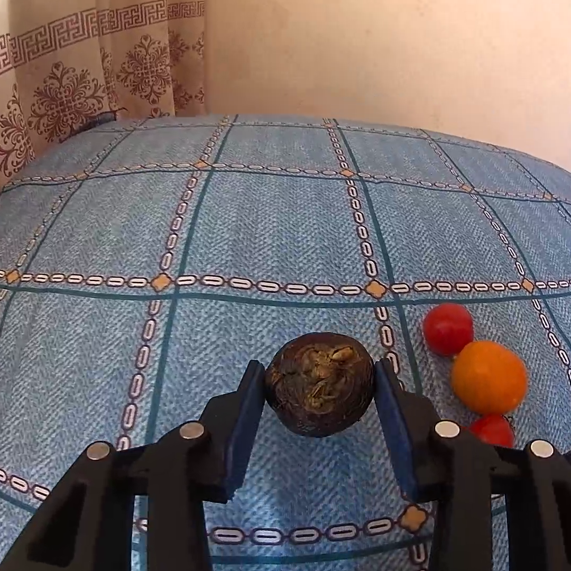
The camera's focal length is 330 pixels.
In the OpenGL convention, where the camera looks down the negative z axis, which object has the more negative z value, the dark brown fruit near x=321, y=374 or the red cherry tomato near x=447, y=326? the red cherry tomato
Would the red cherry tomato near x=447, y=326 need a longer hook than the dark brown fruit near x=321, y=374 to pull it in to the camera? yes
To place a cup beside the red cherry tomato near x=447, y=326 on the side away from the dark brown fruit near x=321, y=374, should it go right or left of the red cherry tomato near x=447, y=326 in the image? right
